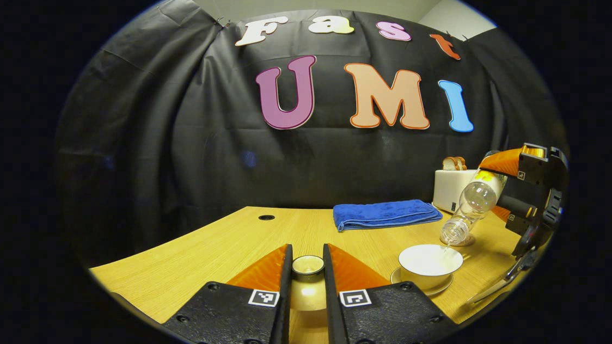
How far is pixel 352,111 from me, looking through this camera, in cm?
59.7 centimetres.

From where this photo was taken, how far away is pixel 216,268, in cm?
21.5 centimetres.

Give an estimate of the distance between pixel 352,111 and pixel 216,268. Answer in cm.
65.6 centimetres.

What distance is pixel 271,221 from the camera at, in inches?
19.7 inches.

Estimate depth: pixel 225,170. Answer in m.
0.660 metres.

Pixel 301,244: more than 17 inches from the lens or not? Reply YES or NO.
NO.

